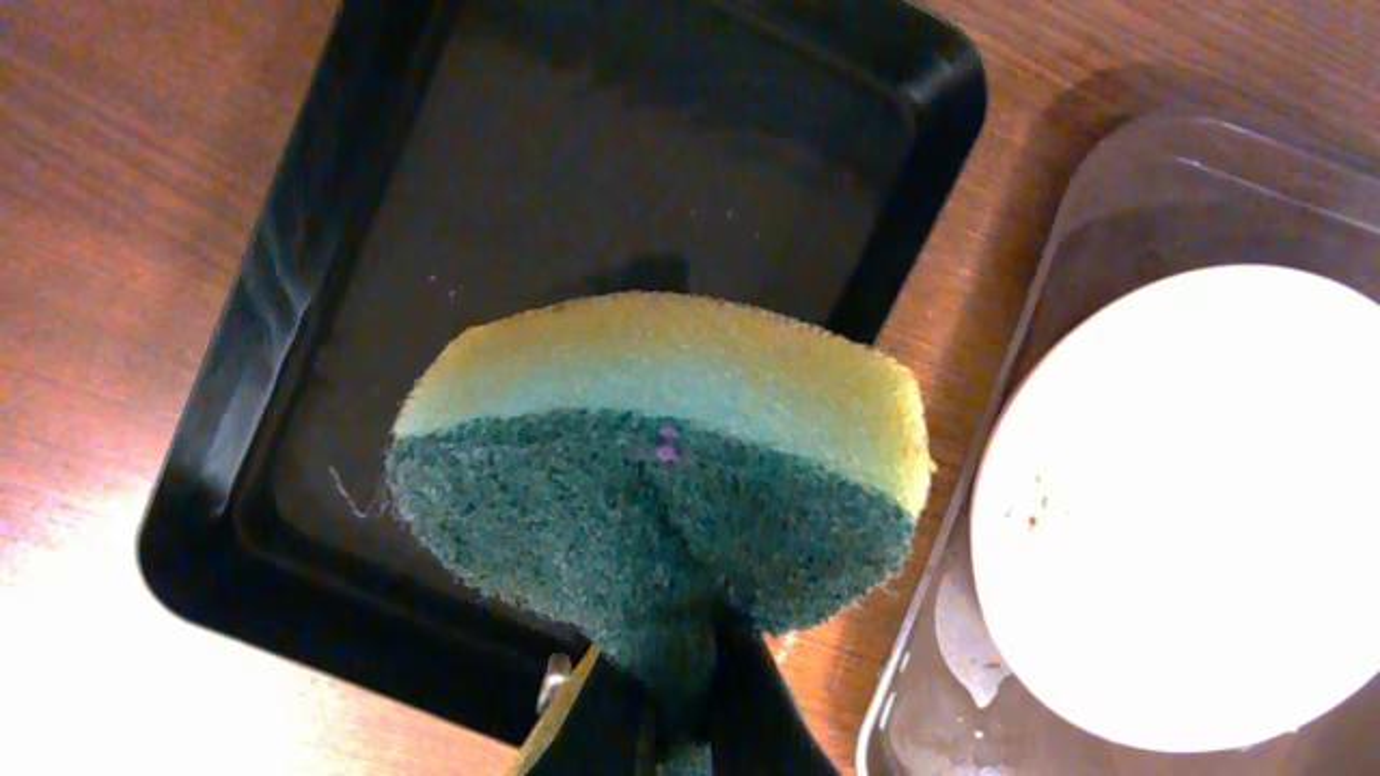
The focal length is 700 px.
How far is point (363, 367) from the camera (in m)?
0.256
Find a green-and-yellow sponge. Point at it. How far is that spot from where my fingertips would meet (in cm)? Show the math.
Where the fingertips would meet: at (685, 637), depth ≈ 9.5 cm
Green-and-yellow sponge: at (658, 455), depth ≈ 6.6 cm
Ahead = object depth - fingertip depth = 6.6 - 9.5 = -2.9 cm
Right of the fingertips ≈ -0.2 cm
Down from the fingertips ≈ -2.8 cm
Straight-line distance = √(ahead² + right² + down²) = √((-2.9)² + (-0.2)² + (-2.8)²) = 4.0 cm
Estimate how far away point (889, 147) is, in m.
0.255
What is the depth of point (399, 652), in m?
0.258
